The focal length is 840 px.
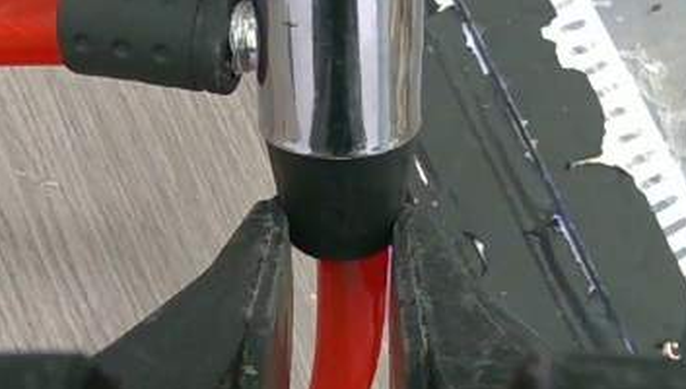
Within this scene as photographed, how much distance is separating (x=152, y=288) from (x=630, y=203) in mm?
203

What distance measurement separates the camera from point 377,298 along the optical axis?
0.141 m

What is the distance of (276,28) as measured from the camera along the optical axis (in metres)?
0.110

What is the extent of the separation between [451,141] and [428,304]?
24.9cm

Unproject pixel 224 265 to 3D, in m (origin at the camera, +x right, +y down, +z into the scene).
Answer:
(-0.016, 0.009, 0.114)

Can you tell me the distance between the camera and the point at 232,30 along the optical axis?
113 millimetres

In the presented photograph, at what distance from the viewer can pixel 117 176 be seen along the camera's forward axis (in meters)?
0.297

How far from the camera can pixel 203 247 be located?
30.2 centimetres

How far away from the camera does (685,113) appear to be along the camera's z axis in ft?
1.250

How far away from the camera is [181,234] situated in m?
0.300

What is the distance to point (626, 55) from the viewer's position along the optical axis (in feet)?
1.239

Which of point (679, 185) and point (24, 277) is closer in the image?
point (24, 277)

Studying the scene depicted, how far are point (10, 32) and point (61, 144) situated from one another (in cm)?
18.0

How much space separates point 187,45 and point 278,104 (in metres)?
0.015

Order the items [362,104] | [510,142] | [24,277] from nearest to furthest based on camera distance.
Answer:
[362,104]
[24,277]
[510,142]

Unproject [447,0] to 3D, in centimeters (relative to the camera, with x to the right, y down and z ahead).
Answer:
(4.5, -8.4, 35.6)

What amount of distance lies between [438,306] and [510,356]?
0.052 ft

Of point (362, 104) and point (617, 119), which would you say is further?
point (617, 119)

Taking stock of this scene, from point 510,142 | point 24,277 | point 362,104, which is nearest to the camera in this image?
point 362,104

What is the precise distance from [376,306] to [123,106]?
0.189 m

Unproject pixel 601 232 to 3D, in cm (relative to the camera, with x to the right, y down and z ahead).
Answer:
(10.8, 1.5, 35.3)

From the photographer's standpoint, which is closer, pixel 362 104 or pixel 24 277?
pixel 362 104

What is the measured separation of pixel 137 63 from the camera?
11.8cm
